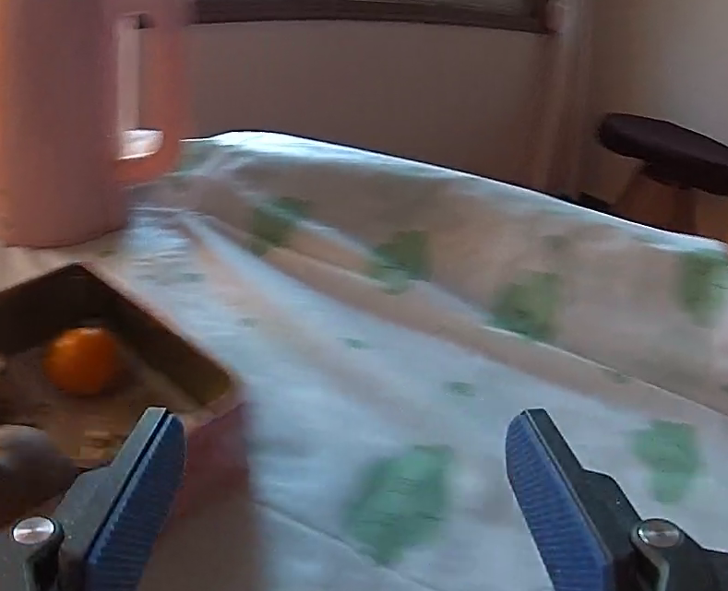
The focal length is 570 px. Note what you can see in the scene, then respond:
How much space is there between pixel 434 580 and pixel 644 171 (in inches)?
77.83

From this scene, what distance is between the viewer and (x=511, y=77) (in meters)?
2.037

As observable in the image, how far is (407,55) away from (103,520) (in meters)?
1.740

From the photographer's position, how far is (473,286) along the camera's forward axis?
0.374m

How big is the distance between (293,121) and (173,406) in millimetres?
1303

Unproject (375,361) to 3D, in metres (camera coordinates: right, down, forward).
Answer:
(0.006, 0.036, 0.309)

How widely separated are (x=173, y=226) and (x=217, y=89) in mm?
959

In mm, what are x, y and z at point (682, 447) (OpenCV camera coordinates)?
(177, 86, 272)

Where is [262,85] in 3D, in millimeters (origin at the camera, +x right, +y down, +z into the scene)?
(-253, -527, 1338)

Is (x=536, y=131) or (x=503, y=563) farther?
(x=536, y=131)

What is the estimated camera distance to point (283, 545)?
211 millimetres

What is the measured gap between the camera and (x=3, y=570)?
0.201 ft

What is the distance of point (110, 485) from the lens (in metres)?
0.088

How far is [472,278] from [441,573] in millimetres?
213

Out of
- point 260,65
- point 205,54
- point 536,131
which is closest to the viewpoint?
point 205,54

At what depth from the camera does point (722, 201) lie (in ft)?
6.698

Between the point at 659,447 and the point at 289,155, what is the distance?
34.0cm

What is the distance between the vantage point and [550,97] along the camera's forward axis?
214.6cm

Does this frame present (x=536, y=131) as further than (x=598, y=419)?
Yes

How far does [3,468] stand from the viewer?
0.540 feet

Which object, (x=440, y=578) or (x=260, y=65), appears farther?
(x=260, y=65)

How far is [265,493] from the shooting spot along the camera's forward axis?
0.233 metres

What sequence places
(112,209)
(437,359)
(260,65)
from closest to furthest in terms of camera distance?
(437,359) < (112,209) < (260,65)
